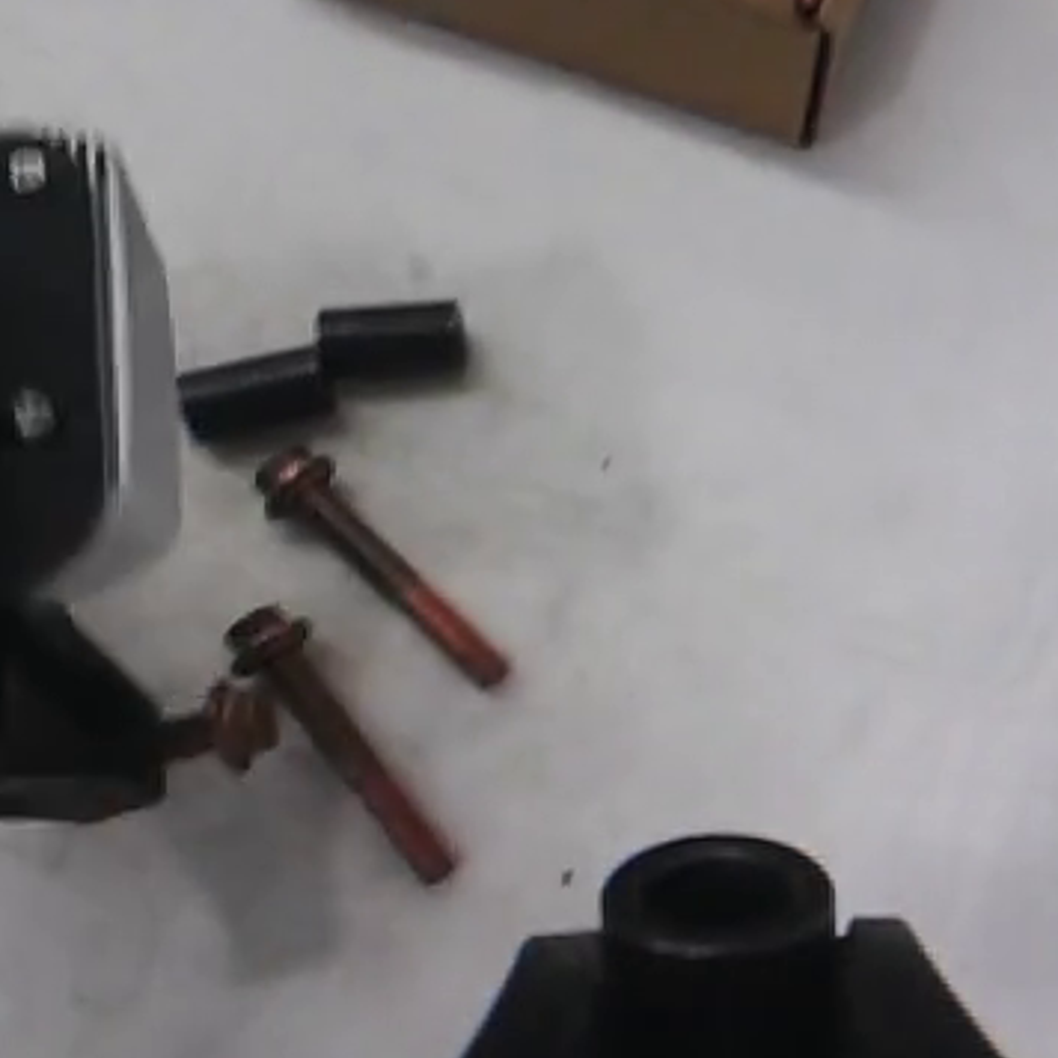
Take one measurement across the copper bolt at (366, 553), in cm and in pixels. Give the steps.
True size ≈ 7.1 cm
Endpoints: (270, 457), (497, 684)
Size in the image = √((497 - 270)² + (684 - 457)²) = 321 px
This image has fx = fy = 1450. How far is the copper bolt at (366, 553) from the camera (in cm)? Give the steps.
Depth = focal length · true size / size in the image = 1450 · 7.1 / 321 = 32.1 cm
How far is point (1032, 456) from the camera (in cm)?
32.4
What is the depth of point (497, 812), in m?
0.305
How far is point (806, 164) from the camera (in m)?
0.344
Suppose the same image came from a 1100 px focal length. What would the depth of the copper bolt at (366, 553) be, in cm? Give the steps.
Depth = focal length · true size / size in the image = 1100 · 7.1 / 321 = 24.3 cm
